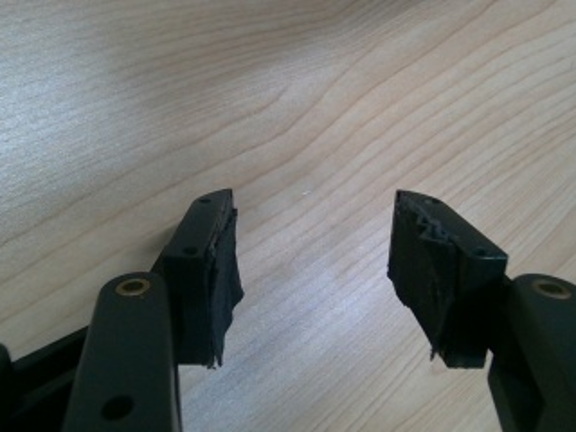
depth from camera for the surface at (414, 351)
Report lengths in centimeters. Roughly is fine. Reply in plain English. Relative to the camera, the surface at (414, 351) sits at a depth of 16 centimeters.
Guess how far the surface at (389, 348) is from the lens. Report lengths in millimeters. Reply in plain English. Looking through the camera, the surface at (389, 348) is about 154 millimeters away.
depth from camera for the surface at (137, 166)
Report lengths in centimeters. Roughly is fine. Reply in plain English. Measured from the camera, the surface at (137, 166) is 11 centimeters away.
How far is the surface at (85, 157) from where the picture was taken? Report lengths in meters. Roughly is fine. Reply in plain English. The z-distance from the camera to the surface at (85, 157) is 0.10 meters.
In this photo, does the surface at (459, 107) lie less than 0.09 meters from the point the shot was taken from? No
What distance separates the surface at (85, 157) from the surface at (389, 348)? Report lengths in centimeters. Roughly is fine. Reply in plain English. Measured point to point, the surface at (85, 157) and the surface at (389, 348) are 13 centimeters apart.
